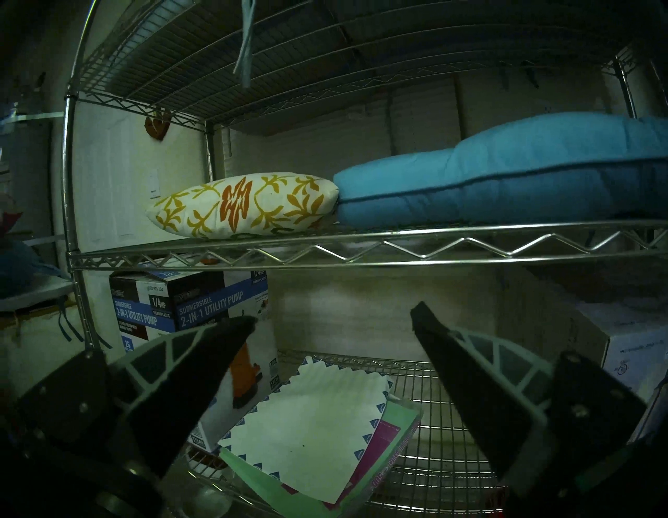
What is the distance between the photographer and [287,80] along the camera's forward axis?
1.863 feet

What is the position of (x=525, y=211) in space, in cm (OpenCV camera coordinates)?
(16.5, -3.4, 19.7)

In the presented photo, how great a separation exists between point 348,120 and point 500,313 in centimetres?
69.1

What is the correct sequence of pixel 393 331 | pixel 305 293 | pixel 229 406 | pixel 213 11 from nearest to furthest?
pixel 213 11
pixel 229 406
pixel 393 331
pixel 305 293

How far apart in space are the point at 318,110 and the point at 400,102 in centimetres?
24.1

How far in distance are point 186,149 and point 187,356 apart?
1070mm

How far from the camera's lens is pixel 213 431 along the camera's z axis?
405 mm

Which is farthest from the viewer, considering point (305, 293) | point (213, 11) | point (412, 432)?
point (305, 293)

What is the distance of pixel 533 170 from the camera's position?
0.179m

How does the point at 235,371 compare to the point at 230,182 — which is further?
the point at 235,371

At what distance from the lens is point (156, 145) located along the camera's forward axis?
3.181 feet

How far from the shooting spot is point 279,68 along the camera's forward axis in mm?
512

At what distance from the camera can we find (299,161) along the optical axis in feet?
2.730

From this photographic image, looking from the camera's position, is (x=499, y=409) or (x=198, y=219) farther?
(x=198, y=219)

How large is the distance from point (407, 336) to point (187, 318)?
0.581m

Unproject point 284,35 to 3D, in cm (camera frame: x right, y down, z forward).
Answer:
(-8.3, -39.0, 40.5)

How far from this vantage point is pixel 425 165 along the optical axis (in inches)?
10.25

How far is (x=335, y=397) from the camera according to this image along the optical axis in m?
0.483

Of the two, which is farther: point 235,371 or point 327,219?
point 235,371

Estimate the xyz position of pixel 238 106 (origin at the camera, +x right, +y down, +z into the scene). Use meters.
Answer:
(-0.257, -0.407, 0.669)

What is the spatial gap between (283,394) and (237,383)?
9.7cm

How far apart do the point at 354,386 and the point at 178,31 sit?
28.80 inches

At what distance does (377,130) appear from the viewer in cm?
72.8
